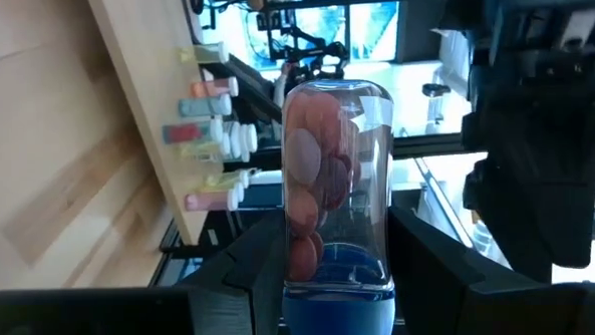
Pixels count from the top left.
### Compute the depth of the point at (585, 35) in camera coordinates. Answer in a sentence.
Along the camera's viewing axis, the point at (585, 35) is 13.6 cm out.

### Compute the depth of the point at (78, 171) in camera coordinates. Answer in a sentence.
Along the camera's viewing axis, the point at (78, 171) is 29.2 cm out.

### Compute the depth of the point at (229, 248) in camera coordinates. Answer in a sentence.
Along the camera's viewing axis, the point at (229, 248) is 7.6 cm out.

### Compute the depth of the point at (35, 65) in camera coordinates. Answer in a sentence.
Along the camera's viewing axis, the point at (35, 65) is 25.5 cm out.

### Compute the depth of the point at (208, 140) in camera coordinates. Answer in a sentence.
Along the camera's viewing axis, the point at (208, 140) is 37.1 cm out.

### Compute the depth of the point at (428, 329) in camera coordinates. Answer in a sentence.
Along the camera's viewing axis, the point at (428, 329) is 7.0 cm out.

